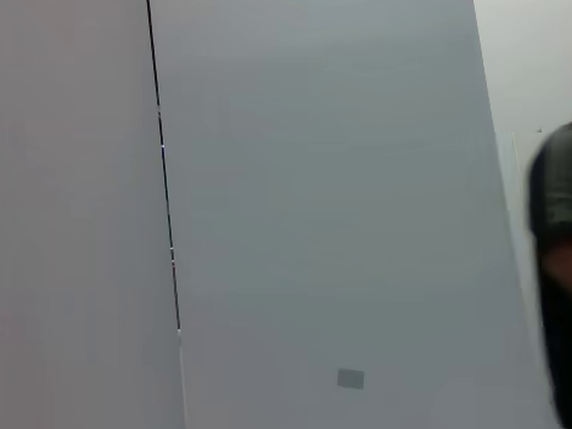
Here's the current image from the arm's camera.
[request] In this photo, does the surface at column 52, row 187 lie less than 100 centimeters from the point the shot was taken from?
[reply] yes
